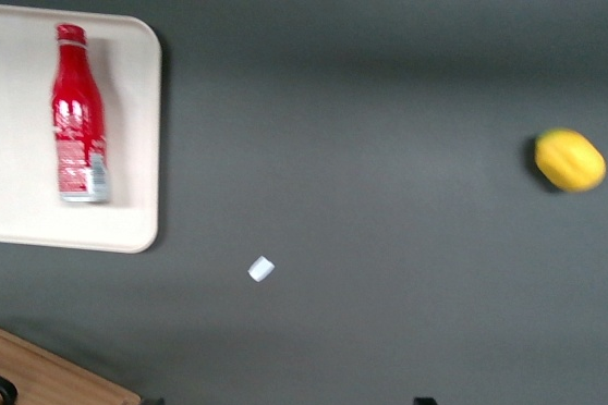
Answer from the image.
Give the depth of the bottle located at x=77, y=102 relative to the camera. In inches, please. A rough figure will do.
18
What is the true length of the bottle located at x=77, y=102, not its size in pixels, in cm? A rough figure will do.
19
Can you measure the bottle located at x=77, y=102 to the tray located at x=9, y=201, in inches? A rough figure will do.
6
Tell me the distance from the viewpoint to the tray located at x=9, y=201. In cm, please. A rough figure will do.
51
